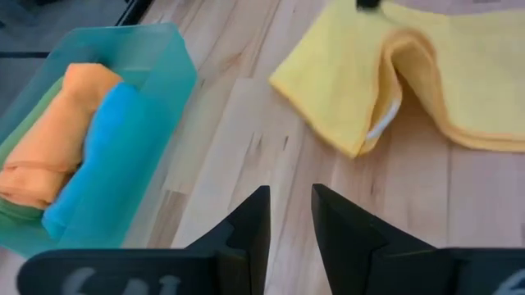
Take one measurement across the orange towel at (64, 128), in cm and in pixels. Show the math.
Real size: about 16.4 cm
Opposite edges: (15, 202), (106, 68)
Apparent size = sqrt((106 - 15)^2 + (202 - 68)^2) = 162 px
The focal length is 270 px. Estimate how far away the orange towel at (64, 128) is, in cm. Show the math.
Distance = focal length * real size / apparent size = 270 * 16.4 / 162 = 27.3 cm
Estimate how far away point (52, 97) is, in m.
0.321
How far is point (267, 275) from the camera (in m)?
0.209
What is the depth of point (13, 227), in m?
0.249
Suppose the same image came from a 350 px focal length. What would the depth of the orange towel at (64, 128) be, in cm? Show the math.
Distance = focal length * real size / apparent size = 350 * 16.4 / 162 = 35.4 cm
